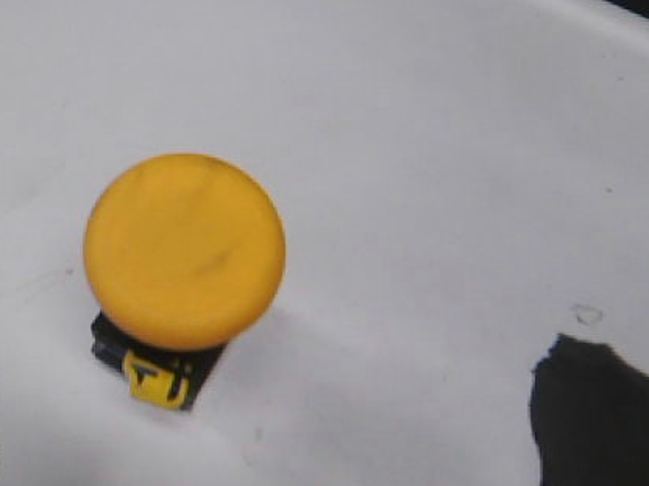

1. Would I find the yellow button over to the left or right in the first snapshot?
left
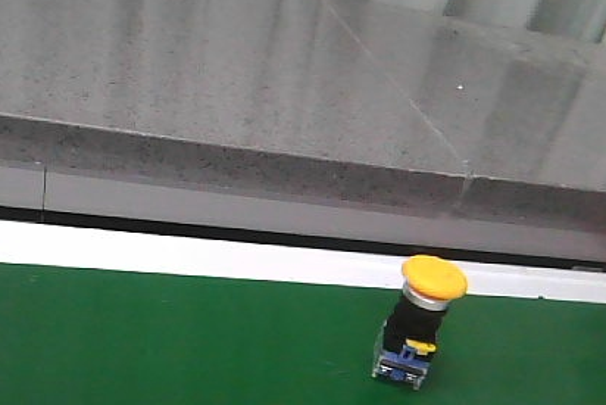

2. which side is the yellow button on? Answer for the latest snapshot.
right
